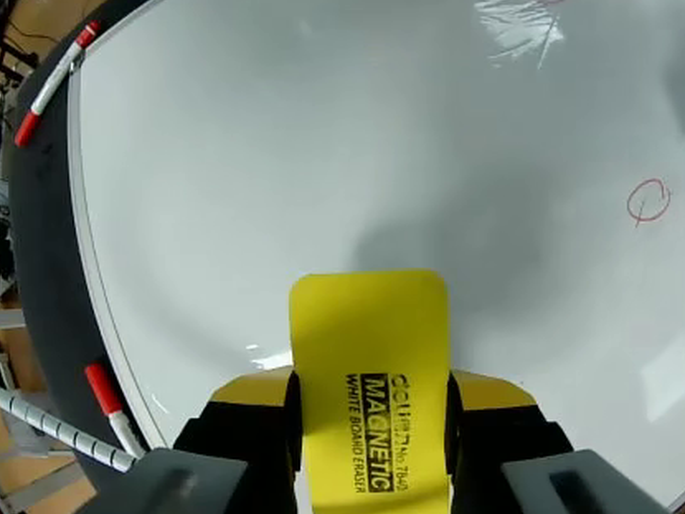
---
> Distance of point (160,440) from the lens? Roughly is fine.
Around 0.19m.
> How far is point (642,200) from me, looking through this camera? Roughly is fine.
Around 0.15m.
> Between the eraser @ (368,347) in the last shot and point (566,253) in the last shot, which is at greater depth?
Point (566,253) in the last shot.
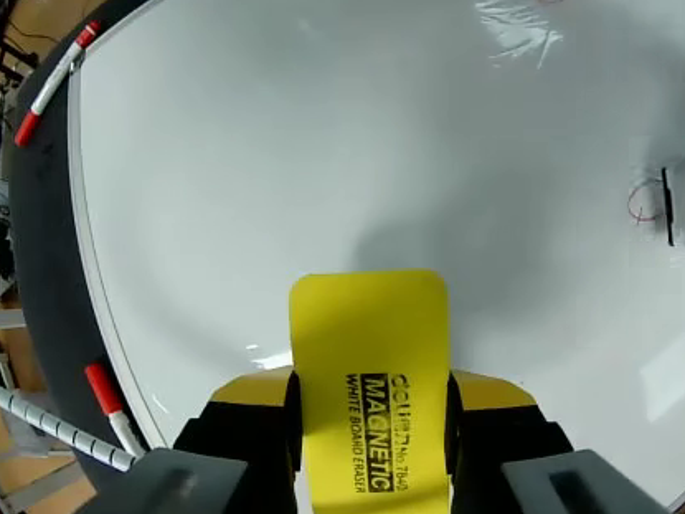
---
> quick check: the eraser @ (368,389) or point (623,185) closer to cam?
The eraser @ (368,389).
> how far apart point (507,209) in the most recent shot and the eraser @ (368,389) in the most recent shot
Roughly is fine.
Around 0.12m.
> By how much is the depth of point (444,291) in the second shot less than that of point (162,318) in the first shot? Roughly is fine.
0.09m.
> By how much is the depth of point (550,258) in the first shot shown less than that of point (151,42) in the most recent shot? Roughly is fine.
0.04m.
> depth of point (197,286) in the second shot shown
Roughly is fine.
Around 0.19m.
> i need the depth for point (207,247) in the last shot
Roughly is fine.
Around 0.19m.
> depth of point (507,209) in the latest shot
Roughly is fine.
Around 0.16m.
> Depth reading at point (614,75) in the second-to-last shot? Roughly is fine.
Around 0.15m.
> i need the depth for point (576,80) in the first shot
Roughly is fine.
Around 0.16m.
